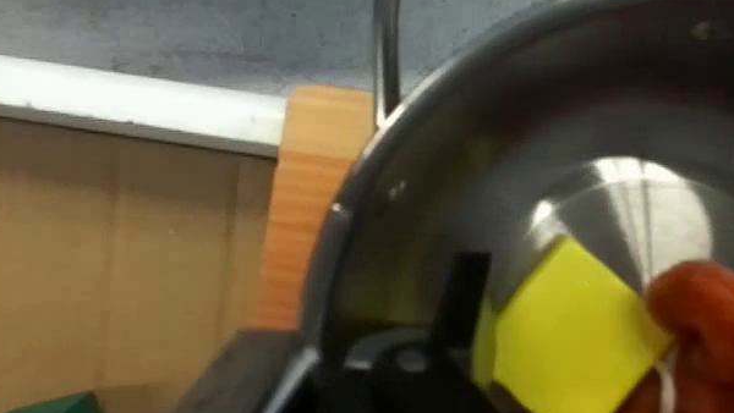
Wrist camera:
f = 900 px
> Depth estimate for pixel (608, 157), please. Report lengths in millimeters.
Pixel (608, 157) sits about 174 millimeters away.
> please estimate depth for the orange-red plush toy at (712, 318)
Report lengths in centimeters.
Depth: 15.9 centimeters.
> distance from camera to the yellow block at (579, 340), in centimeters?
I'd say 17.7 centimeters.
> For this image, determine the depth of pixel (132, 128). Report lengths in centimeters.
It's about 24.5 centimeters away.
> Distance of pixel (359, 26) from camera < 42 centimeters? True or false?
False
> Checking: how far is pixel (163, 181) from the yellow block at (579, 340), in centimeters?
Roughly 17.3 centimeters in a straight line.
